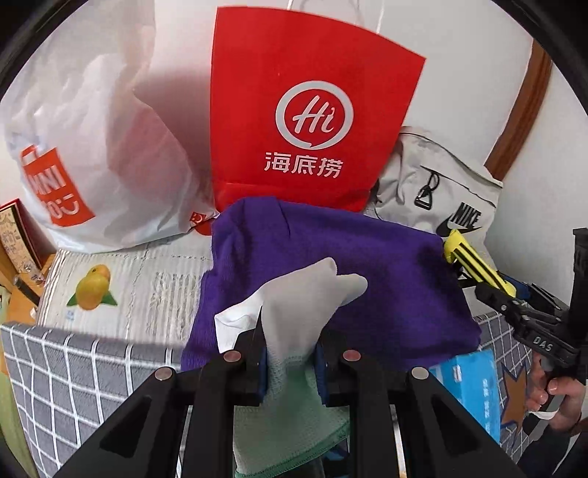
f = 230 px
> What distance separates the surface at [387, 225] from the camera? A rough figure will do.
Around 31 centimetres
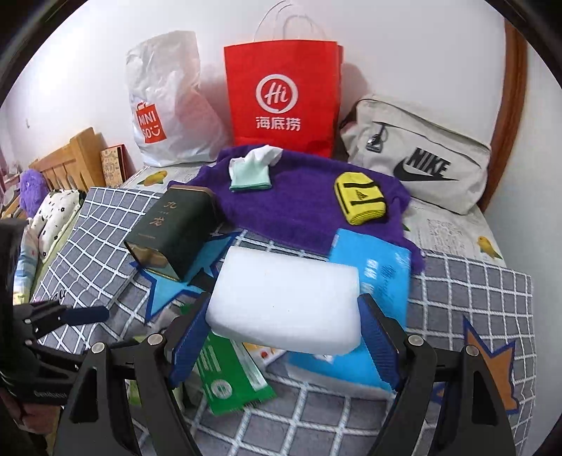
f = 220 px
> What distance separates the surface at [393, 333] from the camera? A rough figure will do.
Around 7 centimetres
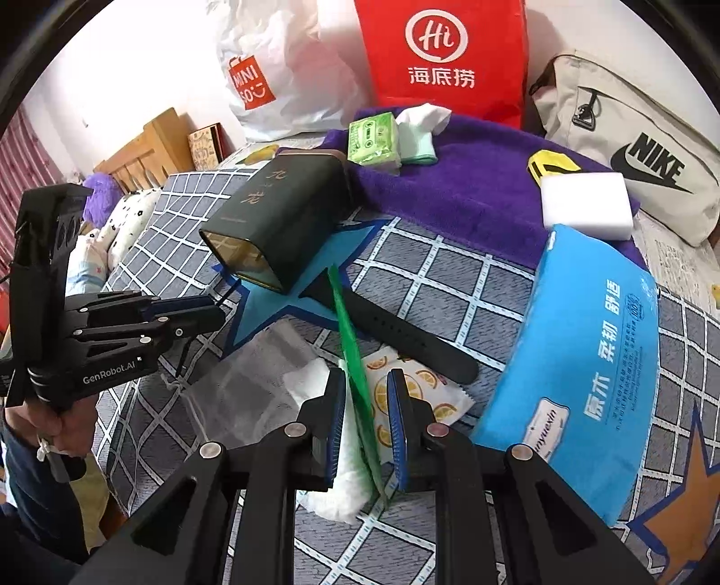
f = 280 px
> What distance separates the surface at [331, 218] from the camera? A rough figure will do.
Around 23 centimetres
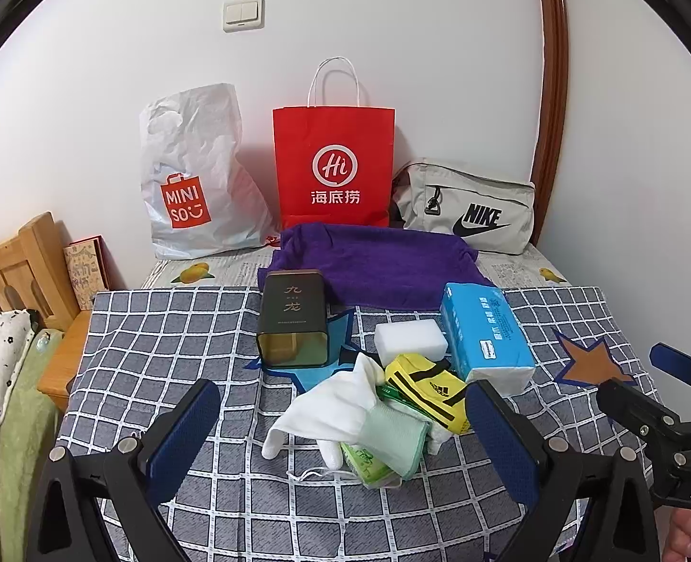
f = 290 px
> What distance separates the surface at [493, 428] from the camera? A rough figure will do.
Around 8 centimetres
